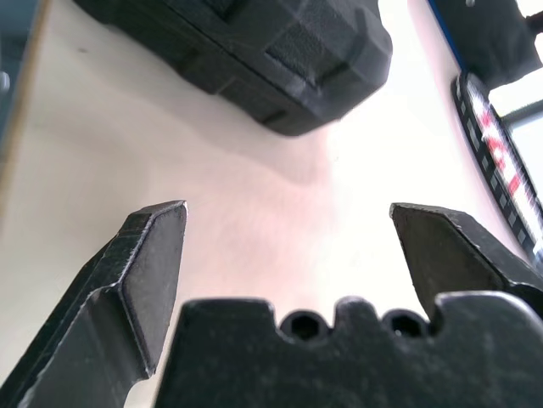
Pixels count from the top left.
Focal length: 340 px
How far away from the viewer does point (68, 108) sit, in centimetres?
10.6 cm
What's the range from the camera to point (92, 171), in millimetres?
104 mm
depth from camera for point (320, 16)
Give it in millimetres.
121 mm
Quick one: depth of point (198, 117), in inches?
5.5 in
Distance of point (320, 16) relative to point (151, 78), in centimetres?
6.7 cm
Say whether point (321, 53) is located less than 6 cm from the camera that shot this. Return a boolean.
false
